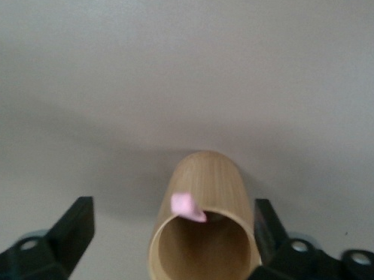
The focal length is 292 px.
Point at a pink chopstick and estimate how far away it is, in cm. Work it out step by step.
Pixel: (189, 205)
Edges: (185, 219), (192, 197)
Apparent span = √((192 − 185)² + (219 − 197)²) = 23 px
Actual span ≈ 1.6 cm
Depth = focal length × actual span / apparent span = 292 × 1.6 / 23 = 20.3 cm
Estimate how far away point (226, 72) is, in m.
0.306
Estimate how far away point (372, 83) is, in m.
0.303
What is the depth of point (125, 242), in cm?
33.5
